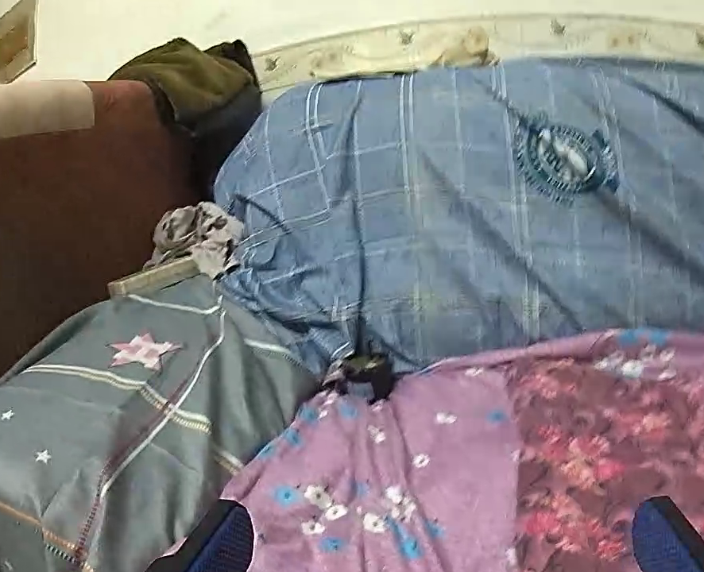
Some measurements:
**What is the Euclidean distance between the spot at (119, 158) and the spot at (329, 172)? Give it in mm.**
It's about 397 mm.

**For the spot at (284, 75) and the spot at (514, 369), how much farther from the camera is the first? Give it in mm.**
By about 461 mm.

**Which one is closer up, the spot at (329, 172) or the spot at (382, 495)?**
the spot at (382, 495)

